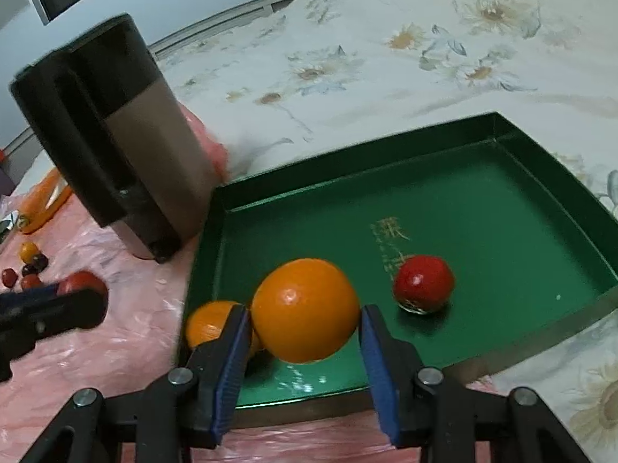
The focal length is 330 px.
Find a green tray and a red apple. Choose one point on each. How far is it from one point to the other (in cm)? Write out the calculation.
Green tray: pixel (541, 261), depth ≈ 18.2 cm
Red apple: pixel (425, 280), depth ≈ 17.0 cm
Gap in the image plane ≈ 9.7 cm
Depth gap = 18.2 - 17.0 = 1.2 cm
Straight-line distance = √(gap in the image plane² + depth gap²) = √(9.7² + 1.2²) = 9.8 cm
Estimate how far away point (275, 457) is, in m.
0.14
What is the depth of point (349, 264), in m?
0.23
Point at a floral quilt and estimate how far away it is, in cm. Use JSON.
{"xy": [436, 29], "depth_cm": 48.2}
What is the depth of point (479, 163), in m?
0.27
